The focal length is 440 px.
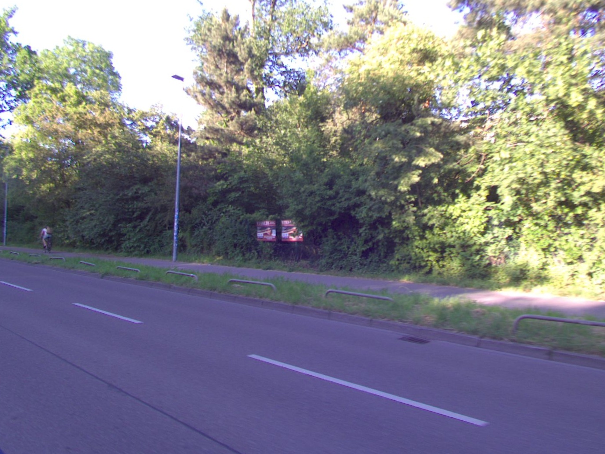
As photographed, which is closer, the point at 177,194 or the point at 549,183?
the point at 549,183

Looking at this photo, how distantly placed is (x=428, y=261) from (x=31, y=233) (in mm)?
36959

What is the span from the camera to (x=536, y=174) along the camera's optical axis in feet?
33.3

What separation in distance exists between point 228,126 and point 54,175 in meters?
18.1

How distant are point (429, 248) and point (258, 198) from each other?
1079cm

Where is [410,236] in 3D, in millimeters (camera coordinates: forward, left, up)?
(13116, -3260, -267)

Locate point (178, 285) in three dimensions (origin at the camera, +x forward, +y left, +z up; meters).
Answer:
(12.72, 3.57, -1.64)

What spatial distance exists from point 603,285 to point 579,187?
2.29m

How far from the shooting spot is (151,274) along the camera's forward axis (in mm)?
14497

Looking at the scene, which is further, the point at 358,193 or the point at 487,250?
the point at 358,193

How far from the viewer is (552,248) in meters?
11.3

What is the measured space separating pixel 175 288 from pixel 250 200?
812 centimetres

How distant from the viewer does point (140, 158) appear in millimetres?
23699

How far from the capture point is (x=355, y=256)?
15.5m

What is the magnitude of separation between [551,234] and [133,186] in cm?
2157

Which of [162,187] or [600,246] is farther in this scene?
[162,187]

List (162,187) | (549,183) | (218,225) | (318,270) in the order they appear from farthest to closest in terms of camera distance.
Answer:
(162,187), (218,225), (318,270), (549,183)

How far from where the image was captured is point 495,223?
43.4ft

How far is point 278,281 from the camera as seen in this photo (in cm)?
1236

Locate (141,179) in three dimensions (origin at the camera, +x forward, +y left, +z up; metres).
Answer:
(24.81, 9.05, 2.59)

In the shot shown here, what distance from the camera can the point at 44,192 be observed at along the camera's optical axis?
30.9m

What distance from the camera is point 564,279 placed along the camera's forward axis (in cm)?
1086

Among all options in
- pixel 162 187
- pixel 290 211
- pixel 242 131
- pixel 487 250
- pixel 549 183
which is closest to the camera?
pixel 549 183
